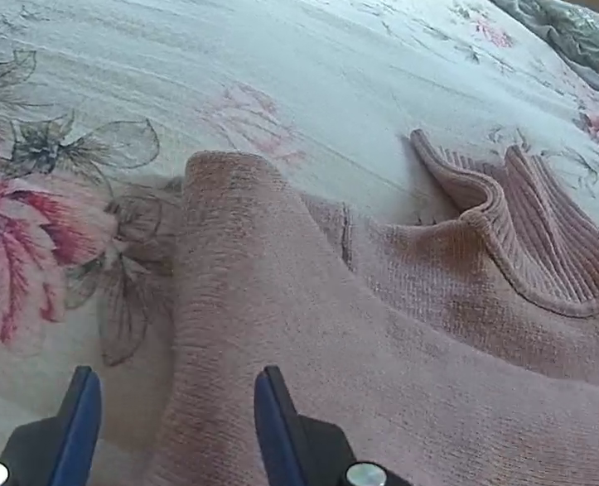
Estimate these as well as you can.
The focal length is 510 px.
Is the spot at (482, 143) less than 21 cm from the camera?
no
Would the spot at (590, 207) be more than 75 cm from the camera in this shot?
no
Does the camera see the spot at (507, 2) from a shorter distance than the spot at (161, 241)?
no
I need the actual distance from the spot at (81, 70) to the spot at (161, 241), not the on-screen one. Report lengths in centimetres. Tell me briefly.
Somewhere around 12.4 cm.
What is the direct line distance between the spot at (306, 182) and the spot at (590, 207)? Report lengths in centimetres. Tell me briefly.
It's about 30.0 cm.
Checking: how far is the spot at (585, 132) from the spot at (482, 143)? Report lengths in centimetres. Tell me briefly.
Straight line: 26.6 cm.
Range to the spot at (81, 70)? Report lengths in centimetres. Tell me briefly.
Around 25.7 cm.
